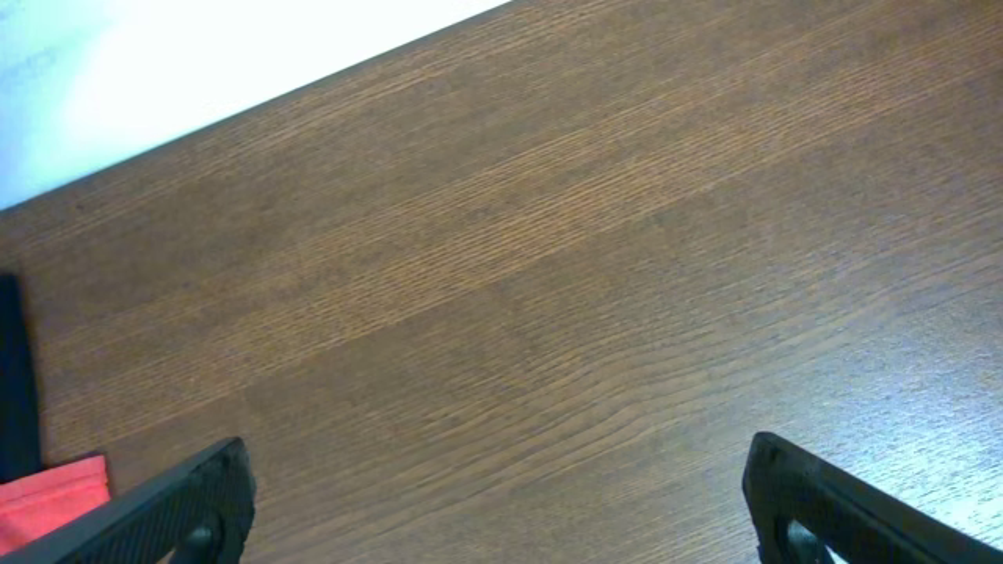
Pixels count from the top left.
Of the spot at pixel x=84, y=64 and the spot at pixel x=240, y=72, the spot at pixel x=240, y=72 is lower.
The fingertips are 177 millimeters off the table.
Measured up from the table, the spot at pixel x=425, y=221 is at 0 millimeters.
